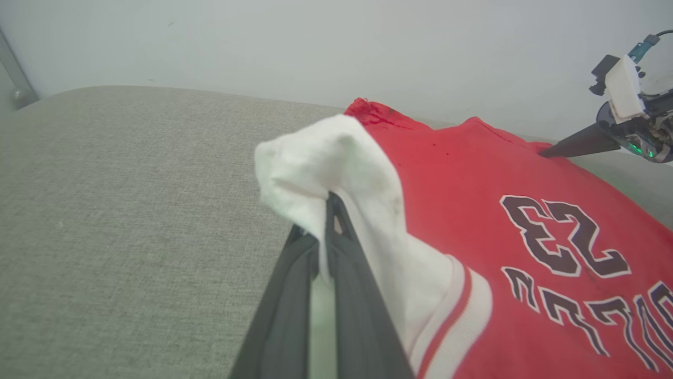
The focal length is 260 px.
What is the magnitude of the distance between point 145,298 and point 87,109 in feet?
0.882

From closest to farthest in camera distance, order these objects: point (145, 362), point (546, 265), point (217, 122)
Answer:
point (145, 362) < point (546, 265) < point (217, 122)

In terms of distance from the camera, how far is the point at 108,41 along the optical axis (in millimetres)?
473

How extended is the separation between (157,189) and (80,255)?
62 millimetres

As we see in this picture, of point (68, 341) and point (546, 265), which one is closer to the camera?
point (68, 341)

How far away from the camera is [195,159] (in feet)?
0.737

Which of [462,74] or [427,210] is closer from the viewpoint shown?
[427,210]

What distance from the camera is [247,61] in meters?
0.501

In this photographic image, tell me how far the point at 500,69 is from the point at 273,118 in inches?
19.18

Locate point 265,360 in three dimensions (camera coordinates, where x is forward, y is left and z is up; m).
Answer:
(0.050, 0.014, -0.036)

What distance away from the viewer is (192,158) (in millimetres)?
226

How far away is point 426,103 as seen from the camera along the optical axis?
562 mm

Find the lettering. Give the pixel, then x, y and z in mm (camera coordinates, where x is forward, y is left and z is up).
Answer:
[561, 262], at (191, -175, -63)

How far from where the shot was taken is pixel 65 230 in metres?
0.158

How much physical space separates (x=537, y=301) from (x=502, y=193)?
113mm

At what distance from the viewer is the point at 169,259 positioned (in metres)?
0.153

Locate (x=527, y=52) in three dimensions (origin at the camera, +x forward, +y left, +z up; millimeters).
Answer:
(498, -384, 256)

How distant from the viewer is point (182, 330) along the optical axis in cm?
12.7
